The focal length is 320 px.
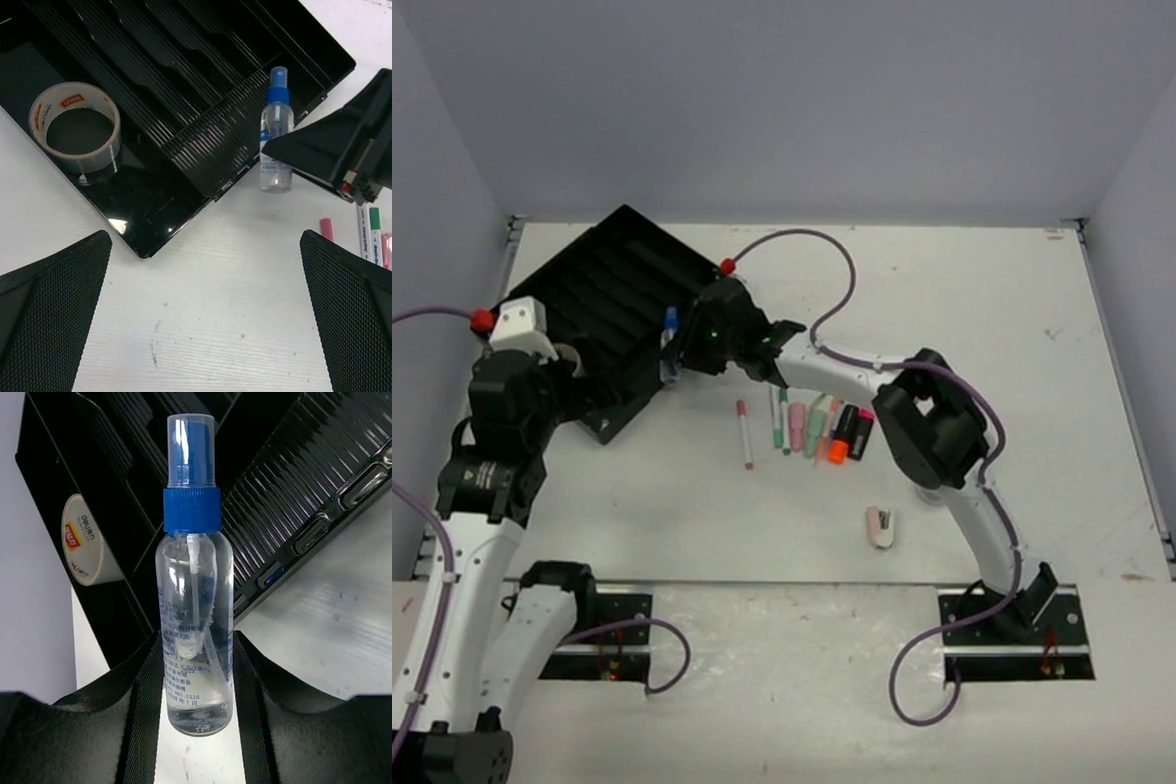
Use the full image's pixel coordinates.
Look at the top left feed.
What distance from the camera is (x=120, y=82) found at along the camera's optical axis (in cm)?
38.6

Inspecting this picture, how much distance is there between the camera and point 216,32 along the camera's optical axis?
0.418 m

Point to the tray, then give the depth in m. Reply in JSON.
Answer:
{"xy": [149, 201], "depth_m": 0.362}

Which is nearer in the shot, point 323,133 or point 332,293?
point 332,293

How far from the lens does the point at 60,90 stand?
1.110 feet

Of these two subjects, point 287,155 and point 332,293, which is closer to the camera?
point 332,293

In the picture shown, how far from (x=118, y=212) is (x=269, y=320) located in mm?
209

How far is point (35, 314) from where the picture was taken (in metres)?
0.092

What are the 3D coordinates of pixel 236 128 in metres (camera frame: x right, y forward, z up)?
(0.052, 0.398, 0.084)

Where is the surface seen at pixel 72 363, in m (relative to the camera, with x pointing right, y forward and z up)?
(-0.043, 0.114, -0.059)

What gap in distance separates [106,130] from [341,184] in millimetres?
262

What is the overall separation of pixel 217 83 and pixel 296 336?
319 mm

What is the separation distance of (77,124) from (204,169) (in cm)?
15.3

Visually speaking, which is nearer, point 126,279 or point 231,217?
point 126,279

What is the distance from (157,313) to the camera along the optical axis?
1.110ft

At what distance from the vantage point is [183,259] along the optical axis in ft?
1.168

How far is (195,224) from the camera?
1.209 feet

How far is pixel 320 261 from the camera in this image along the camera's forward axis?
4.74 inches
